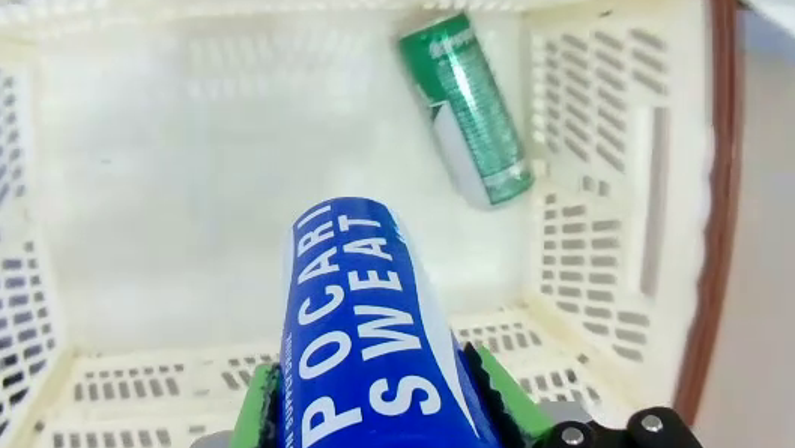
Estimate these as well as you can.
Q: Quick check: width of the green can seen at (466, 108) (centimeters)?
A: Around 5.0 cm, I'd say.
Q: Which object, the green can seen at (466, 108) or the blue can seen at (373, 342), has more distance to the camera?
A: The green can is deeper.
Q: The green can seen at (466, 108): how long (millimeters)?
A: It measures roughly 127 mm.
